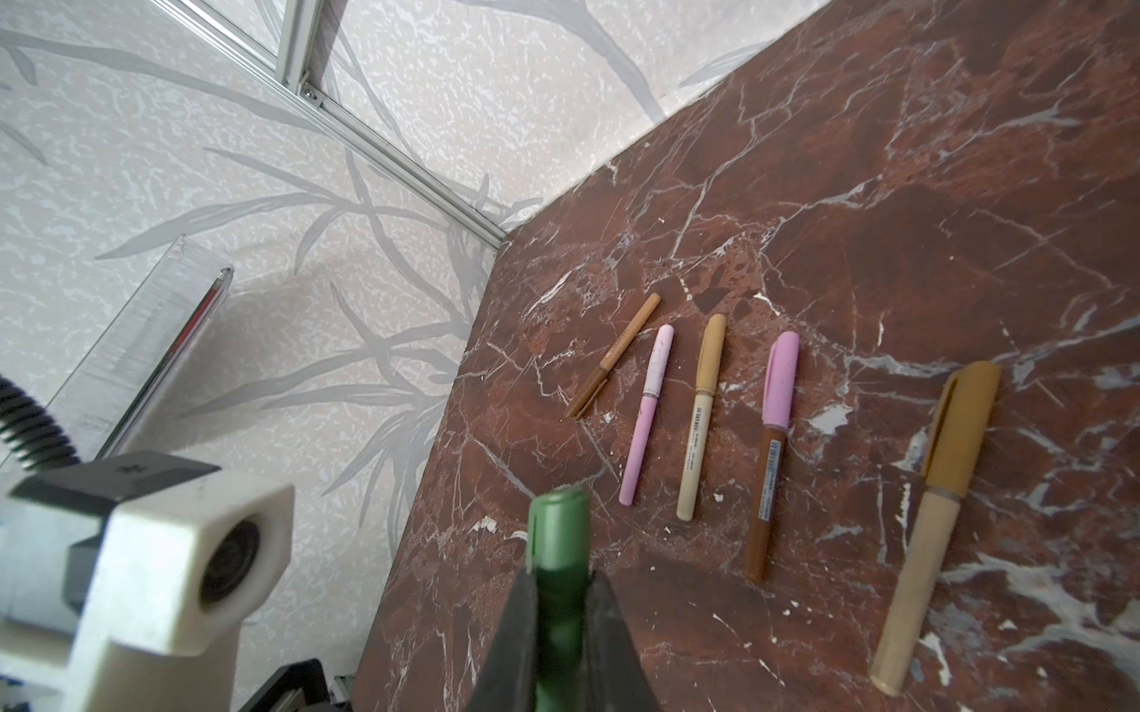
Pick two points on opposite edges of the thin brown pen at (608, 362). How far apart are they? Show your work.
Actual size ≈ 13.8 cm
Endpoints: (569, 419), (656, 293)
Size in the image = √((656 − 569)² + (419 − 293)²) = 153 px
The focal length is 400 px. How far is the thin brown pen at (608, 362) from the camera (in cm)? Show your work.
Depth = focal length × actual size ÷ size in the image = 400 × 13.8 ÷ 153 = 36.1 cm
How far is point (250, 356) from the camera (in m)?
0.557
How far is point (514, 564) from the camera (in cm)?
37.8
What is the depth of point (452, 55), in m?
0.531
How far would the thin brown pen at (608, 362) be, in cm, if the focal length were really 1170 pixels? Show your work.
Depth = focal length × actual size ÷ size in the image = 1170 × 13.8 ÷ 153 = 105.5 cm
